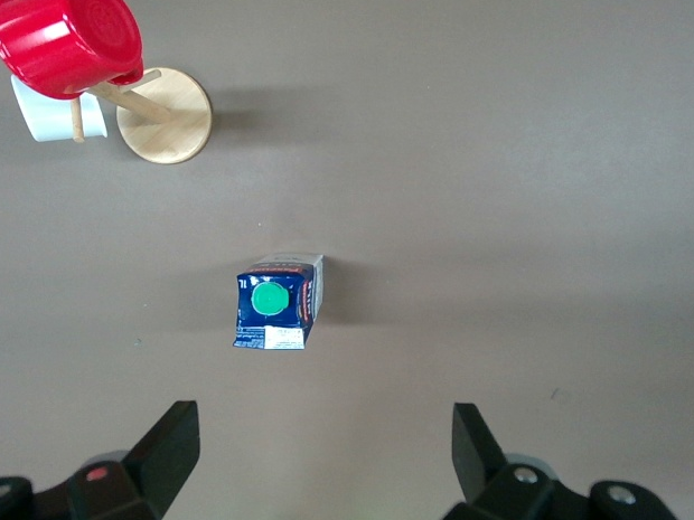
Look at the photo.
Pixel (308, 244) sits 61.9 centimetres from the camera.
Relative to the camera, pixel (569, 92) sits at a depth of 58.7 centimetres.
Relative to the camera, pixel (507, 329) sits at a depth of 63.3 centimetres.
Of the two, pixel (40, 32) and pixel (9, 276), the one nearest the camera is pixel (40, 32).
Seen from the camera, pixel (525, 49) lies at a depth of 58.0 centimetres.
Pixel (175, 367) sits 64.5 centimetres from the camera.
